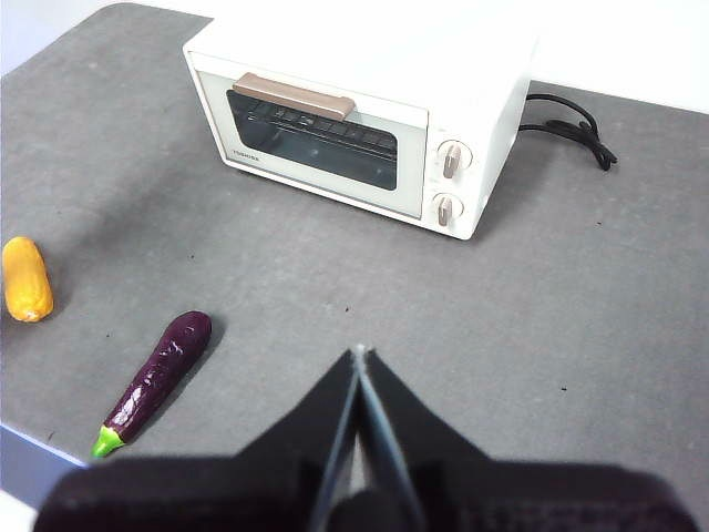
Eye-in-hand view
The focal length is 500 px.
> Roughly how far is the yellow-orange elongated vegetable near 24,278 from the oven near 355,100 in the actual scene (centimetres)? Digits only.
43.1
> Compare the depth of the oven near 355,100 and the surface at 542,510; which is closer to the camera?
surface at 542,510
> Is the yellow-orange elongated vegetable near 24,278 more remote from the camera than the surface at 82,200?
no
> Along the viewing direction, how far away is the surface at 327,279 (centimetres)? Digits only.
61.6
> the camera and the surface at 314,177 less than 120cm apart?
yes
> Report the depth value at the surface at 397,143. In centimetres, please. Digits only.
54.3
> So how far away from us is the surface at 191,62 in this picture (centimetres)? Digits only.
58.6
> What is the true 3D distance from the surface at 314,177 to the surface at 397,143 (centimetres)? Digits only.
15.4
